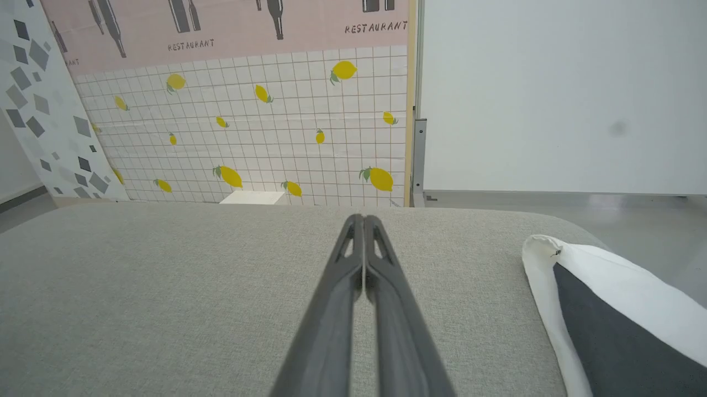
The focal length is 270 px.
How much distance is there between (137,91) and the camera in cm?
91.9

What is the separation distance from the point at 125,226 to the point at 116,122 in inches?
32.63

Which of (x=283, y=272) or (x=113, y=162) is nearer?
(x=283, y=272)

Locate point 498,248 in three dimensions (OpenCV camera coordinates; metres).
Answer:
(0.186, 0.066, 0.346)

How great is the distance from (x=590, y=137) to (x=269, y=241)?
106.6cm

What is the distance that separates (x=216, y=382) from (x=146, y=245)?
0.873ft

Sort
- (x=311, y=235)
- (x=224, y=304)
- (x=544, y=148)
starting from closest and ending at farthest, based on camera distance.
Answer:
(x=224, y=304), (x=311, y=235), (x=544, y=148)

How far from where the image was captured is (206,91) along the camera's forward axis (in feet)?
2.864

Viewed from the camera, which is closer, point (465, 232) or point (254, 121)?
point (465, 232)

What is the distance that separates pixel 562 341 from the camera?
0.752ft

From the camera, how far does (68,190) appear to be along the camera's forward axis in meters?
1.212

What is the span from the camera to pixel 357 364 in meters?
0.221

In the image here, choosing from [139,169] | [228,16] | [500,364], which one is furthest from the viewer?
[139,169]

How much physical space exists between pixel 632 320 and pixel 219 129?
1.051 meters

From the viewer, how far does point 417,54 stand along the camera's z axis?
0.758 m

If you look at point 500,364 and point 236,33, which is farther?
point 236,33

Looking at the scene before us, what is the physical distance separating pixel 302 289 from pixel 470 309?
172mm

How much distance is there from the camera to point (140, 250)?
0.370m

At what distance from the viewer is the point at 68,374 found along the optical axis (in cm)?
21.7

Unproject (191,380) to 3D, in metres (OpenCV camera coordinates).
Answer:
(-0.129, 0.146, 0.211)

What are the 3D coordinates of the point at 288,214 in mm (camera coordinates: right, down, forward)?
(-103, 27, 436)

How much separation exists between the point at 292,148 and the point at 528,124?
2.594 ft

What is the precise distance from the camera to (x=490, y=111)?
897 millimetres
